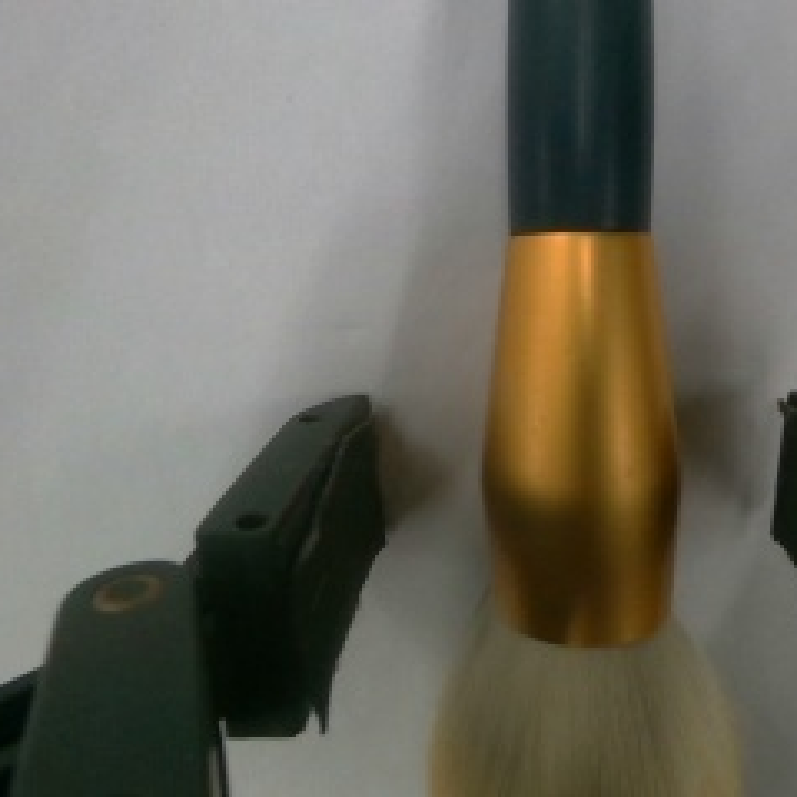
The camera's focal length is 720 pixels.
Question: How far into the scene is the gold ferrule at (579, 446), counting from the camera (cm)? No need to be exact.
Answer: Roughly 8 cm.

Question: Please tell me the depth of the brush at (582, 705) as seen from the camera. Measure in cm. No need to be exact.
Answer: 7 cm, roughly.

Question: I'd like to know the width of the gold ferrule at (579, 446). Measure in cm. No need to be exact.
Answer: It measures about 2 cm.

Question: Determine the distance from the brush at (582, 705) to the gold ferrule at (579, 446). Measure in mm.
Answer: Around 26 mm.

